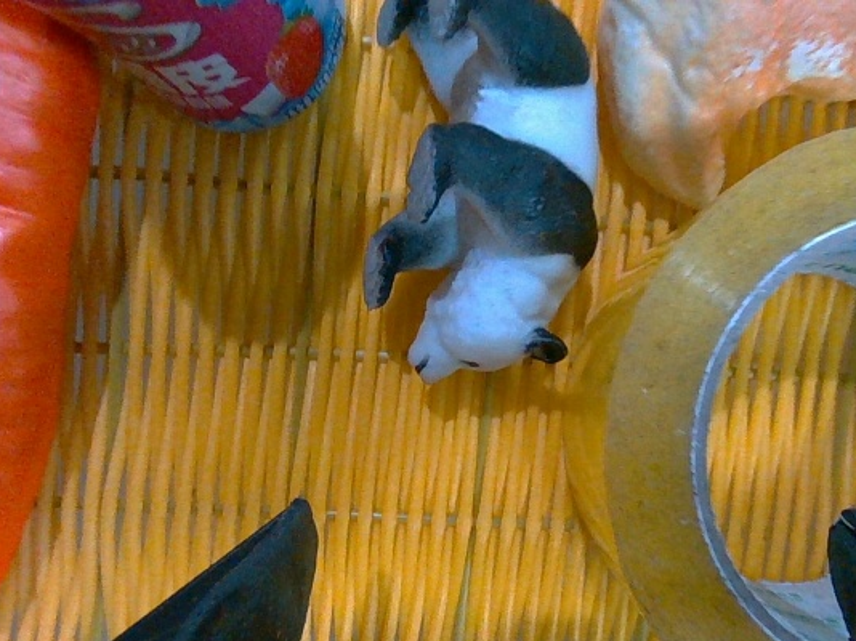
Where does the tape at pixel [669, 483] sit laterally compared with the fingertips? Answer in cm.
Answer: Right: 1.7 cm
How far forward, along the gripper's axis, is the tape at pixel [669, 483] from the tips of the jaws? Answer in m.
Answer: ~0.005 m
